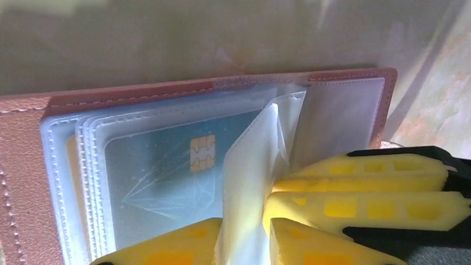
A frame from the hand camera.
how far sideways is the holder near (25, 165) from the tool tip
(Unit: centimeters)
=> From here, 5.6 cm left.
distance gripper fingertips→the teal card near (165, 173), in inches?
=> Close to 1.1 in.
